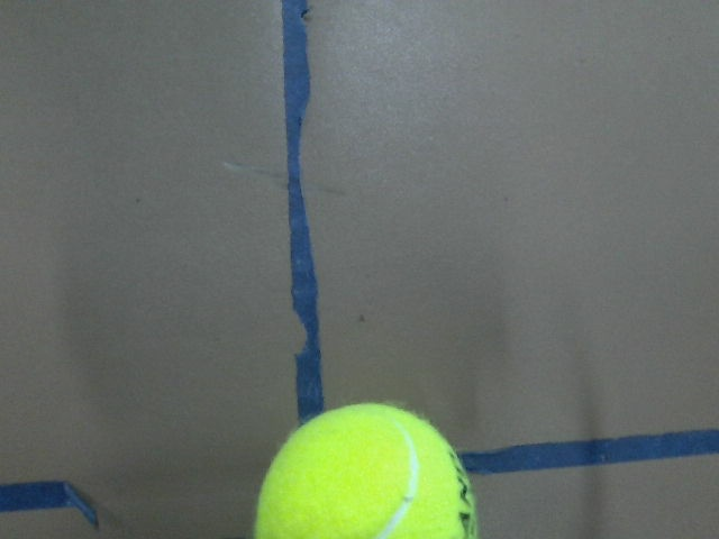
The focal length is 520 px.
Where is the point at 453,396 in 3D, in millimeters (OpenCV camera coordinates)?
(36, 50, 202)

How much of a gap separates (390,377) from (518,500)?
69 mm

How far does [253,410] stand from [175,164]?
99 mm

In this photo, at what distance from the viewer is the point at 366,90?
206 millimetres

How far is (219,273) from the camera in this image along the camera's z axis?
0.652ft

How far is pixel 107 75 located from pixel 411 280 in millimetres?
142

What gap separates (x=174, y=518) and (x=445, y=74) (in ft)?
0.66

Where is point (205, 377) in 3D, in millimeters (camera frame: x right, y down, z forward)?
(-59, 42, 196)

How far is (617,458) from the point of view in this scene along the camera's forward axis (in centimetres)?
20.5

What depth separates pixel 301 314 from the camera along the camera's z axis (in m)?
0.20

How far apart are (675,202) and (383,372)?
0.14 meters

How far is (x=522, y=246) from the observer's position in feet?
0.68

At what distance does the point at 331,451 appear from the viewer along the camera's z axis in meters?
0.15

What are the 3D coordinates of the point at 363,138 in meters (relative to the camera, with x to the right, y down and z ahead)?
(0.001, -0.051, 0.205)

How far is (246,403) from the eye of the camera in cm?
19.7

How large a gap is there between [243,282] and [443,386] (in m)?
0.09

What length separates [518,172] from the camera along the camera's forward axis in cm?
20.9

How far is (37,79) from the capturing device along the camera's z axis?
7.79 inches
